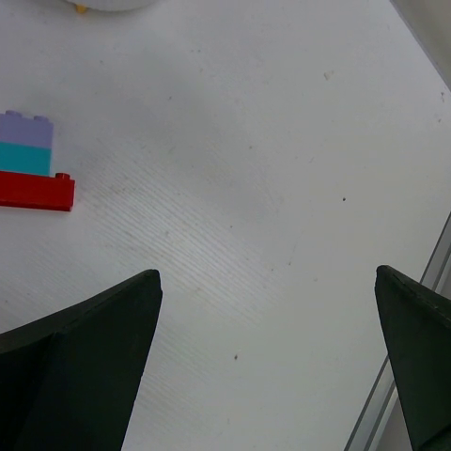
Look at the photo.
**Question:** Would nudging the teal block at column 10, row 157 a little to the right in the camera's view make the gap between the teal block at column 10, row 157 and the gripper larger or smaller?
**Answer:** Smaller

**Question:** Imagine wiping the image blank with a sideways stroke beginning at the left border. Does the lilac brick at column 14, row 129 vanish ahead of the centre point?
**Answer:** Yes

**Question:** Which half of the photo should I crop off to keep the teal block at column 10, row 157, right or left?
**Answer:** Right

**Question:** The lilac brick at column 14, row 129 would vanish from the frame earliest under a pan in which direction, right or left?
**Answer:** Right

